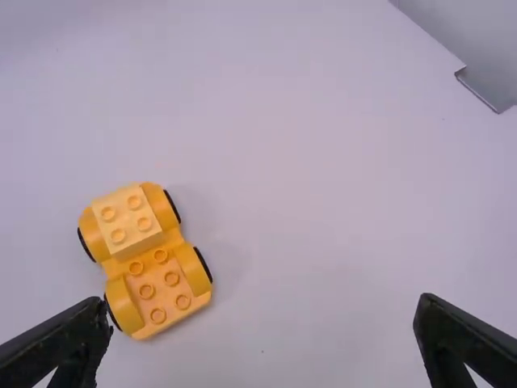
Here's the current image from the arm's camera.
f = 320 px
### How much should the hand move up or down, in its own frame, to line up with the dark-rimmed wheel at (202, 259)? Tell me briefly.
It's 48 millimeters down in the gripper's frame.

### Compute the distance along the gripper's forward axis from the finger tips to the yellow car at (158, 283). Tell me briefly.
Still 79 millimeters.

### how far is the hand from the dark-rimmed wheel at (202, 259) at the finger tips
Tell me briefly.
roughly 109 millimeters

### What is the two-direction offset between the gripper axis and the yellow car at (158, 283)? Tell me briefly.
You'd move 62 millimeters to the left and 57 millimeters down.

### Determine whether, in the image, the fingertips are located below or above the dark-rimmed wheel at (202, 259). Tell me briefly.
The fingertips appear below the dark-rimmed wheel at (202, 259) in the image.

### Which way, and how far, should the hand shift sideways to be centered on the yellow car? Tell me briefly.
I'd say 62 millimeters to the left.

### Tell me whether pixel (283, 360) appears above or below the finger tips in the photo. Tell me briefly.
In the photo, pixel (283, 360) is below the finger tips.

